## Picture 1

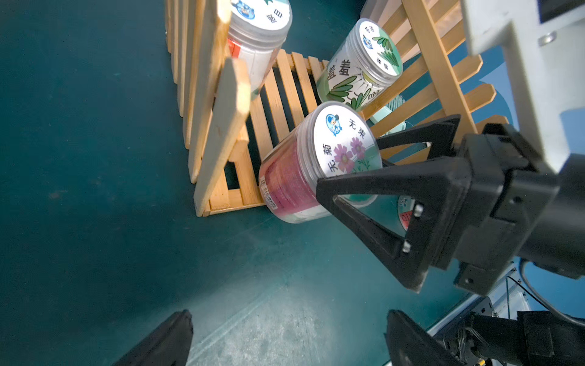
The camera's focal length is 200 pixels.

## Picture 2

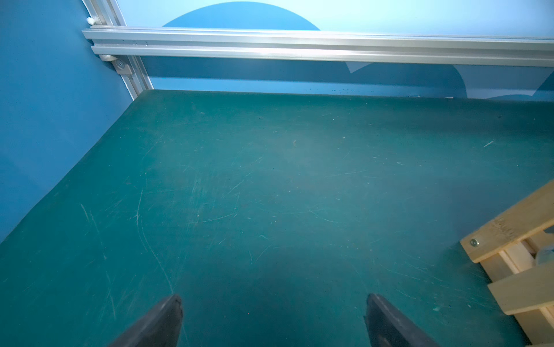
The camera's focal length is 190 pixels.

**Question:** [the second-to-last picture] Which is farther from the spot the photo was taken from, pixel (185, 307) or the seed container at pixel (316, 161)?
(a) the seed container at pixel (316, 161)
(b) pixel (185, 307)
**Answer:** b

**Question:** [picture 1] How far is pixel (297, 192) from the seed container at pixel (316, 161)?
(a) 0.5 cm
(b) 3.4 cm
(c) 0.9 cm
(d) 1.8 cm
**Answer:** b

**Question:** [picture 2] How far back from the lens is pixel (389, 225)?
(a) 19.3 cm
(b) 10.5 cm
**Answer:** a

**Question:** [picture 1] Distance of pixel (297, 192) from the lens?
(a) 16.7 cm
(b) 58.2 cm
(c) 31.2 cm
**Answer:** a

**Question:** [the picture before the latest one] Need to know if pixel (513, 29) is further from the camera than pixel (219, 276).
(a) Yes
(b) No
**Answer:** b

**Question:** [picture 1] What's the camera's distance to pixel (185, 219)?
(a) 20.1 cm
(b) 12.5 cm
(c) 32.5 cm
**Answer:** a

